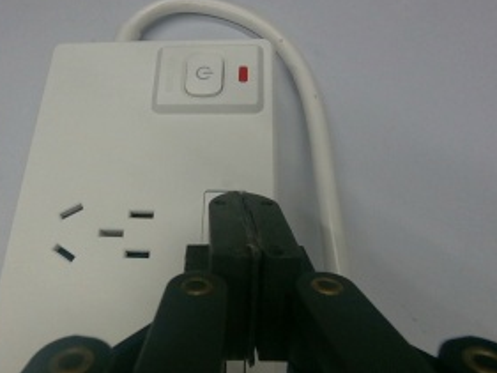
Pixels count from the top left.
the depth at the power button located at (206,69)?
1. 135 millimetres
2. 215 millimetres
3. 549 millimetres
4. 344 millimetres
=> 1. 135 millimetres
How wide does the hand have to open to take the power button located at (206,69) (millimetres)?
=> 12 millimetres
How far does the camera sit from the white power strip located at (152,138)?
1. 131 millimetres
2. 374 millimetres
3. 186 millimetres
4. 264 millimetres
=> 1. 131 millimetres
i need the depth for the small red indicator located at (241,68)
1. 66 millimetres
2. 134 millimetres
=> 2. 134 millimetres
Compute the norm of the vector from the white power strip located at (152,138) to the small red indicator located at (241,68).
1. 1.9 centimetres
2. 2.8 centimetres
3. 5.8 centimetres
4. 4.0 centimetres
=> 4. 4.0 centimetres
